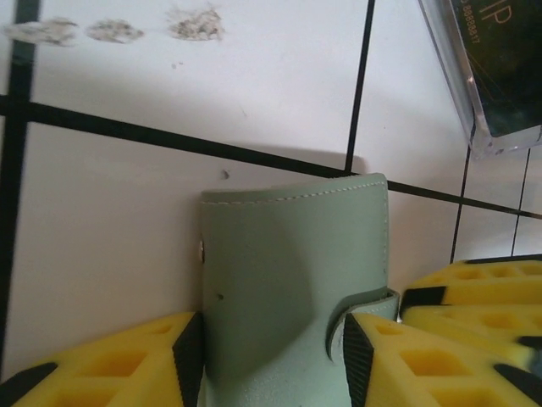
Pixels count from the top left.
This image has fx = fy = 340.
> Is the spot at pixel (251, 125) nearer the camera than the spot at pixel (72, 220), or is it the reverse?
spot at pixel (72, 220)
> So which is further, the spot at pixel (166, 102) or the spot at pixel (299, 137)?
spot at pixel (299, 137)
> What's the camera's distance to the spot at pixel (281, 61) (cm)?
10.2
